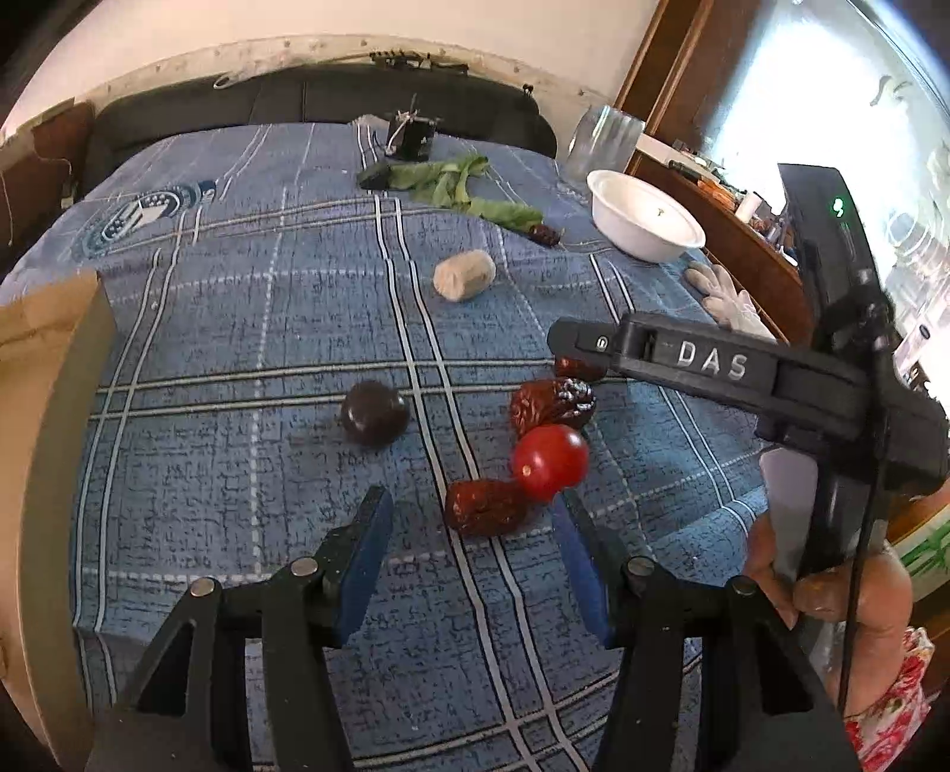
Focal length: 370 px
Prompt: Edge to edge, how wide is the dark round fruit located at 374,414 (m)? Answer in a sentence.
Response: The dark round fruit located at 374,414 is roughly 0.025 metres across.

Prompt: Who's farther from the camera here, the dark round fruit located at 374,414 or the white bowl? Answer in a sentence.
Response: Out of the dark round fruit located at 374,414 and the white bowl, the one further from the camera is the white bowl.

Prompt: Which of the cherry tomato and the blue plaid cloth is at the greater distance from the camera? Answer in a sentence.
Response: Between the blue plaid cloth and the cherry tomato, the one that lies farther from the camera is the blue plaid cloth.

